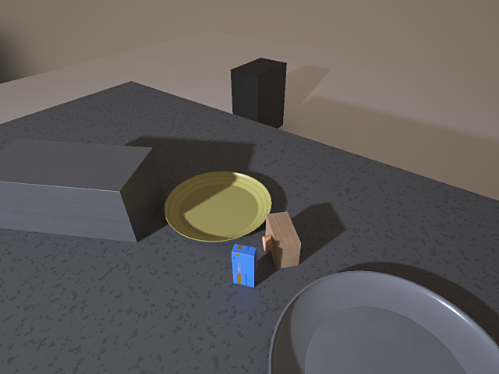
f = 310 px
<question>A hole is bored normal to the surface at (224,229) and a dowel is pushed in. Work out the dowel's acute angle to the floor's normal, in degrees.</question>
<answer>0 degrees.</answer>
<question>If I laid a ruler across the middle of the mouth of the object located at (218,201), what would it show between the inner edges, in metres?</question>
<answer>0.17 meters.</answer>
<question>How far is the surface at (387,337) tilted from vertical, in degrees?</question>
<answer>90 degrees.</answer>
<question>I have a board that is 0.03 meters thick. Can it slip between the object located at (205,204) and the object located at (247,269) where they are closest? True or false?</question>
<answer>True.</answer>
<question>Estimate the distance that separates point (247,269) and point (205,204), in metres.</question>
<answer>0.18 meters.</answer>
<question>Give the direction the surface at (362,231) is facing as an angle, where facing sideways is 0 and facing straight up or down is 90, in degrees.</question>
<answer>90 degrees.</answer>
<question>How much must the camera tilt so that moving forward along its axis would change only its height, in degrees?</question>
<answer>52 degrees.</answer>
